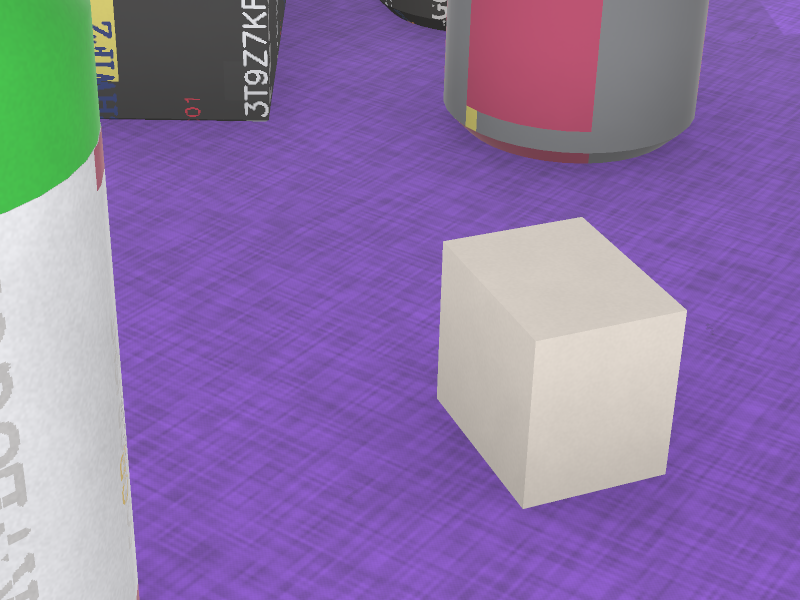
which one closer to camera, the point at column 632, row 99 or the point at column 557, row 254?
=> The point at column 557, row 254
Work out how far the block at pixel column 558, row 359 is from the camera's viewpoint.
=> 0.293 meters
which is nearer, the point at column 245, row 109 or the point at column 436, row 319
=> The point at column 436, row 319
